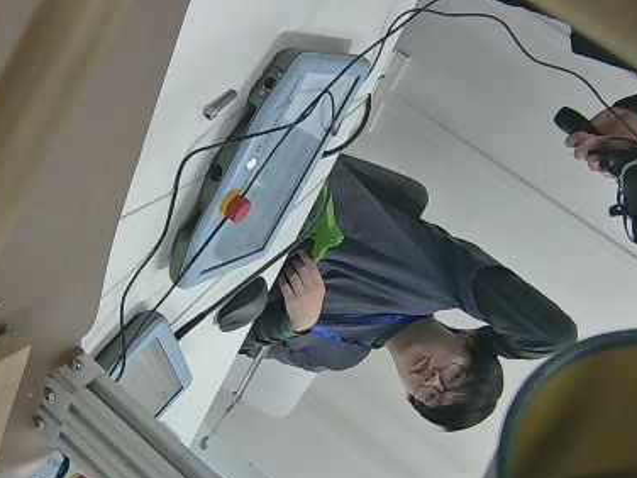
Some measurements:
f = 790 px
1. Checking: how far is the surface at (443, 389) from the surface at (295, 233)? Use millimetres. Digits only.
693
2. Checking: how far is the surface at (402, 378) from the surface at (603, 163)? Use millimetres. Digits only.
862
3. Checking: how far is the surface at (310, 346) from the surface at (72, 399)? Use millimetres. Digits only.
1206
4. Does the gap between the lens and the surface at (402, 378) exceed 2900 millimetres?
No.
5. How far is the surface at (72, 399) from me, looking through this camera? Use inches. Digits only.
20.2
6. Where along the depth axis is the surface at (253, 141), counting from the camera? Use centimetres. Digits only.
78.3
